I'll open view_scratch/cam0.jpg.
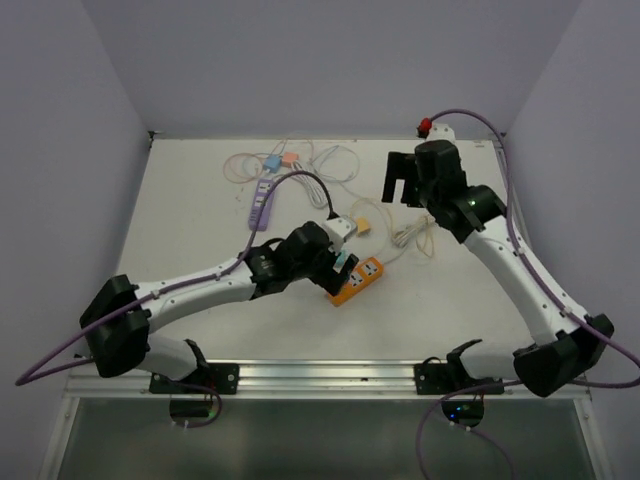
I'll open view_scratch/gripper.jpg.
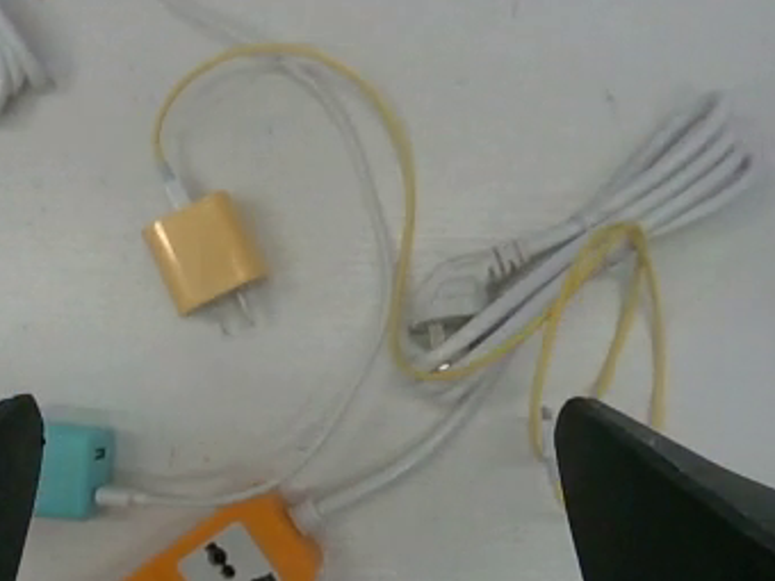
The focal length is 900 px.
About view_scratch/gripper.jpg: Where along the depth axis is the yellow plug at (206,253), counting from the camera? The photo places the yellow plug at (206,253) at a depth of 38.5 centimeters.
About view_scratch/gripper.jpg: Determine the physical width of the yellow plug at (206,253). The yellow plug at (206,253) is approximately 4.3 centimeters in width.
